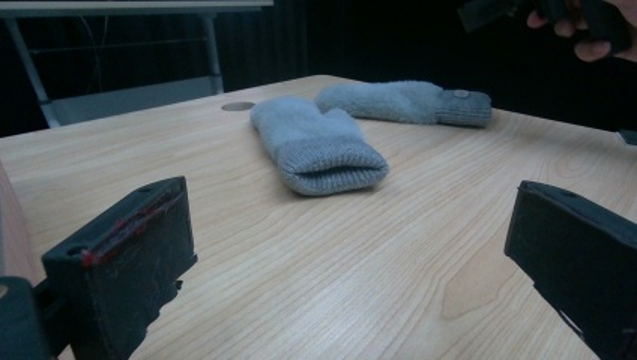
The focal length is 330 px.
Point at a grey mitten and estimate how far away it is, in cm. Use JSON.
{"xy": [403, 101], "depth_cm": 39.8}
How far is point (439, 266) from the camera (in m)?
0.187
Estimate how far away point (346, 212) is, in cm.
23.8
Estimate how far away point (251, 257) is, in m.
0.196
